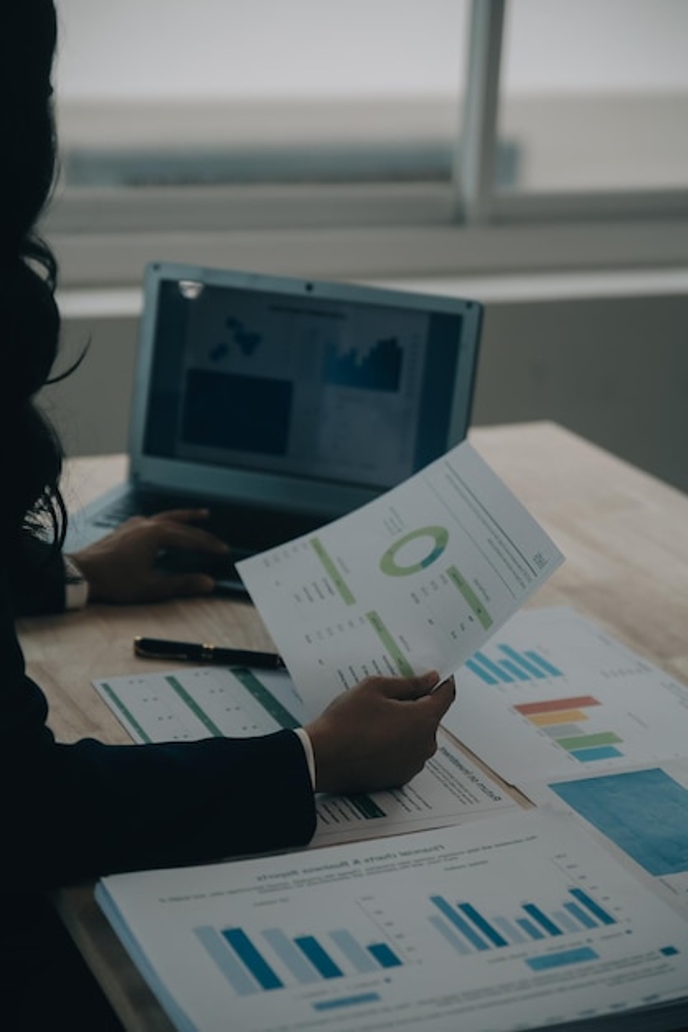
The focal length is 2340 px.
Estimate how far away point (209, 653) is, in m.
2.046
